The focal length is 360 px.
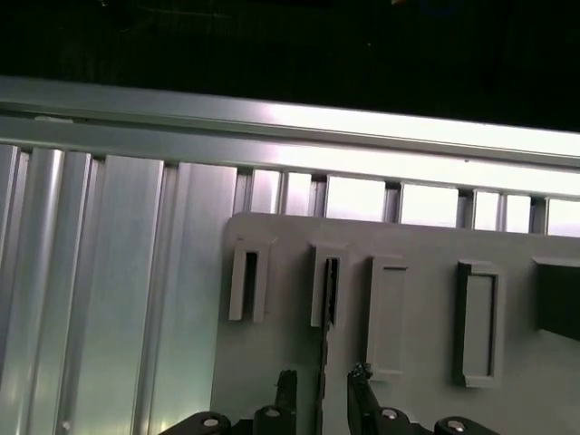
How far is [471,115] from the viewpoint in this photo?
98.5cm

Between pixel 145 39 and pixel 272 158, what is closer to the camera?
pixel 272 158

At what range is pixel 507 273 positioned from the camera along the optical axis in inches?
7.23

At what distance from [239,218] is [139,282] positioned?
62mm

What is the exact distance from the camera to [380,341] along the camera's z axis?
172mm

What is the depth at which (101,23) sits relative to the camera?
3.202ft

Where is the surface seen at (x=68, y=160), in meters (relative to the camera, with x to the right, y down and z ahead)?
(-0.115, -0.032, 0.186)

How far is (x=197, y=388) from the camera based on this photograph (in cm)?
18.3

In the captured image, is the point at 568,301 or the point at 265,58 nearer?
the point at 568,301

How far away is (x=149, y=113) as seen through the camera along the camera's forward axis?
0.185 meters

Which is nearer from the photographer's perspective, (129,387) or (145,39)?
(129,387)

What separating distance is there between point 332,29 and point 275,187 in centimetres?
95.7

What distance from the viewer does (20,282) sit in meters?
0.183

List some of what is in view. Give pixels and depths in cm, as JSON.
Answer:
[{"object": "ram", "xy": [328, 289], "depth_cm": 16.0}]

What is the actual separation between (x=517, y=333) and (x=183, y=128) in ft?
0.668

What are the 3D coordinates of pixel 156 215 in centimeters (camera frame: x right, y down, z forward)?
(-6.9, -0.4, 18.6)

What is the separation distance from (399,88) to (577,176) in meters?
0.871

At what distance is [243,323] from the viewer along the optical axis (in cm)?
18.1
